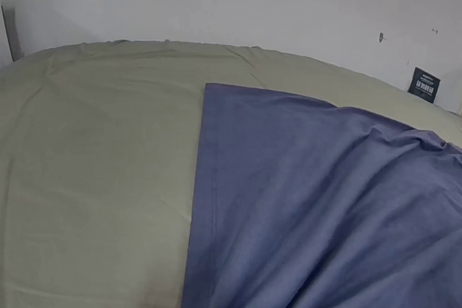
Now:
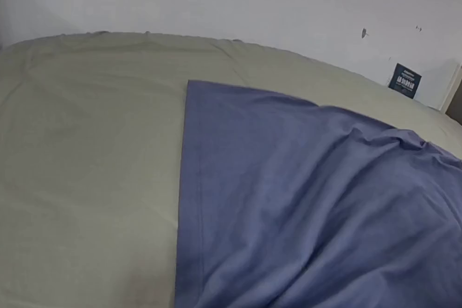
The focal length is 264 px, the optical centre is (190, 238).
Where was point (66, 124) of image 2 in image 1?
[84, 124]
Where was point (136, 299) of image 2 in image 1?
[144, 290]
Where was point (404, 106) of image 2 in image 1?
[424, 109]
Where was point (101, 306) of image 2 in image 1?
[109, 296]
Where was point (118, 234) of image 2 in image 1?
[130, 226]
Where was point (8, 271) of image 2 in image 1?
[19, 260]
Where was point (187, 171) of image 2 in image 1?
[202, 167]
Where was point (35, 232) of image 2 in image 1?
[48, 223]
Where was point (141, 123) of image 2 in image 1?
[158, 123]
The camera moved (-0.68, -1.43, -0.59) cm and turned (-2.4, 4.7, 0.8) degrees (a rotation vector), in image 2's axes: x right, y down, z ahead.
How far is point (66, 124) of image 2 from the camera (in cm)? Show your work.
Same point in image 1: (84, 124)
Lens distortion: too large to triangulate
Estimated depth ≈ 30.4 cm
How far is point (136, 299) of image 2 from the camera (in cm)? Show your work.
Same point in image 1: (144, 290)
Lens distortion: small
Corrected for the turn = (144, 290) rotated by (2.4, -4.7, -0.8) degrees = (122, 280)
Shift in y = 280 − 299 = -19 px
Pixels from centre = 280 − 238 = 42 px
Depth = (focal length × move down − pixels from centre × move ahead) / shift = (264 × (-1.43) − 42 × (-0.59)) / (-19) = (-377.52 − (-24.78)) / (-19) = -352.74 / (-19) = 18.6 cm
